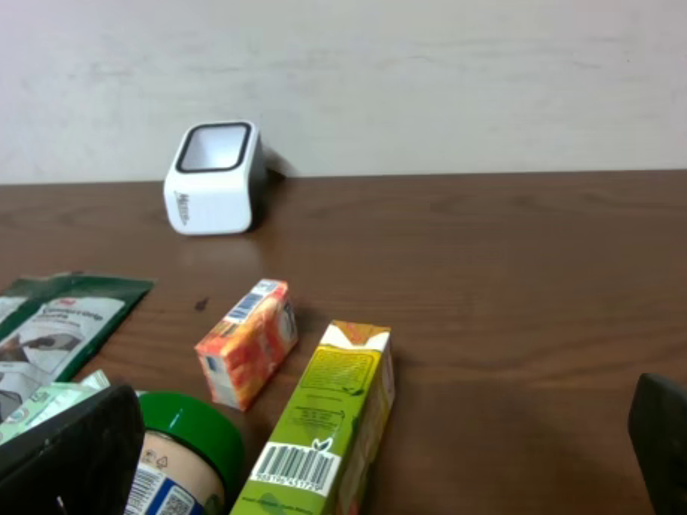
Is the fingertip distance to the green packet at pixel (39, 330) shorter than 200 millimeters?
no
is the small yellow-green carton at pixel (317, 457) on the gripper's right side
no
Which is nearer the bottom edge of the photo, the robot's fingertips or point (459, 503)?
point (459, 503)
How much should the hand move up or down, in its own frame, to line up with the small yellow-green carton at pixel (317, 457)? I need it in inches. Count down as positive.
3.9
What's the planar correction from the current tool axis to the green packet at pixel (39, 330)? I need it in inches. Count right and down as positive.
(-10.2, 5.5)
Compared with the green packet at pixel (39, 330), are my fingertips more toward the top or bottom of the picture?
bottom
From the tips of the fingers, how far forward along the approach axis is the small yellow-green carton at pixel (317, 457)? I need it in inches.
3.2
